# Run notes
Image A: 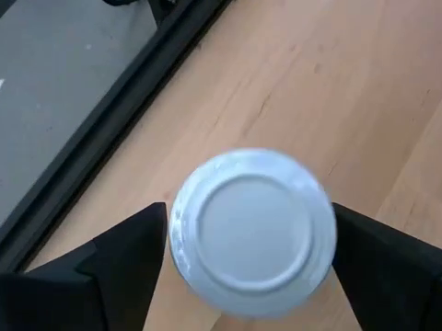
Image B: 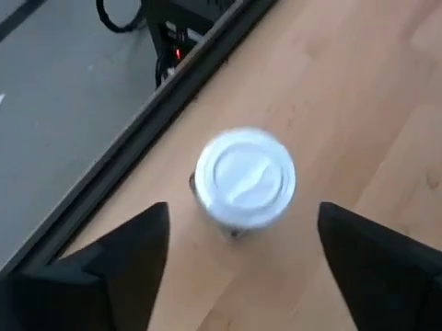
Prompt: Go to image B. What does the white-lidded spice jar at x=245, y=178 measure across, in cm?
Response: 4.4

